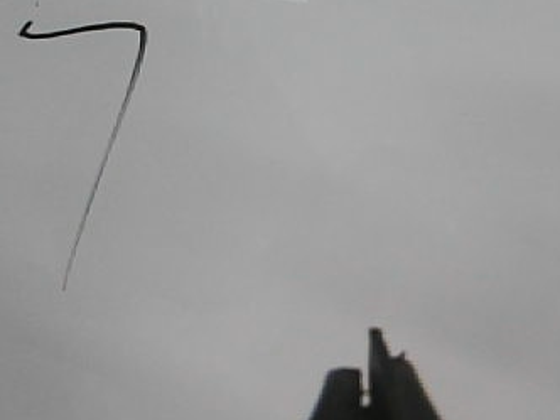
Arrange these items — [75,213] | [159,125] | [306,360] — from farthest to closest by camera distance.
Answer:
[75,213] > [159,125] > [306,360]

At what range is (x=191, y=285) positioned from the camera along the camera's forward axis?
0.426 metres

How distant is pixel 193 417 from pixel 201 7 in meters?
0.205

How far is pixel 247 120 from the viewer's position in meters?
0.400

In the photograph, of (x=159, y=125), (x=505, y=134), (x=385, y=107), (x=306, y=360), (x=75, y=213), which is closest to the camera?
(x=505, y=134)

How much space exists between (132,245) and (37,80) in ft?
0.343

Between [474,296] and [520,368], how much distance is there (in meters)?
0.035

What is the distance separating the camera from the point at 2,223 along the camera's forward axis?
0.488 m

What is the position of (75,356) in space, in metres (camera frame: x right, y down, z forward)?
(-0.111, 0.080, 0.470)

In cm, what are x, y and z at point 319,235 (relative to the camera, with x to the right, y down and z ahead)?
(1.8, 1.2, 38.4)

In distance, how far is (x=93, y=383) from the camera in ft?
1.525

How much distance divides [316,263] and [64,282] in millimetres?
158

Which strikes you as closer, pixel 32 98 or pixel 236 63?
pixel 236 63

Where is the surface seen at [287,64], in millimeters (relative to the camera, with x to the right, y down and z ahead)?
(4, -67, 385)

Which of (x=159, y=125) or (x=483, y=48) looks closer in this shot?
(x=483, y=48)

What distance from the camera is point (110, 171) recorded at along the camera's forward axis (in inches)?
17.55

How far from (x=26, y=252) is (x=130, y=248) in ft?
0.240

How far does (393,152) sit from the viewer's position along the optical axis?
0.360 metres

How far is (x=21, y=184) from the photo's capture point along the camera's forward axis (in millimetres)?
478

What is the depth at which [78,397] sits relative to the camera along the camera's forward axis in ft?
1.544

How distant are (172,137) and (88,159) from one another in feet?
0.185

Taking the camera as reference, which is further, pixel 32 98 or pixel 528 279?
pixel 32 98

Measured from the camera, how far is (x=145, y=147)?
1.419ft
